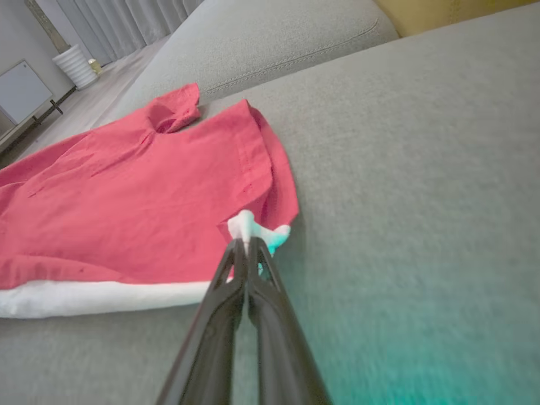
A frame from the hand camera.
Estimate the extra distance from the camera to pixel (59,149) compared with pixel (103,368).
About 159 millimetres further away.
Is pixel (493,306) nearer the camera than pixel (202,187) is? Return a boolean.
true
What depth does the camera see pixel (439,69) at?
Roughly 197 millimetres from the viewpoint.
